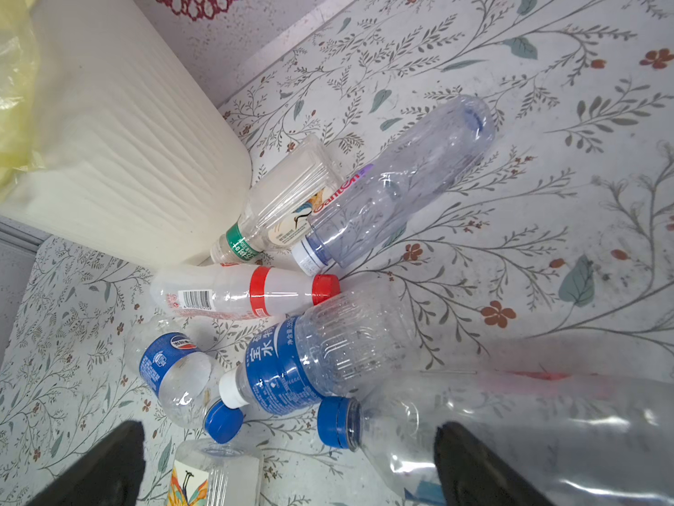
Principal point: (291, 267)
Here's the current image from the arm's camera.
> What is the vector from the point where the gripper's fingertips close together to the white label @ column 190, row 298? Camera axes: x right, y up, z forward. Unit: cm.
(-10.2, 2.0, 21.3)
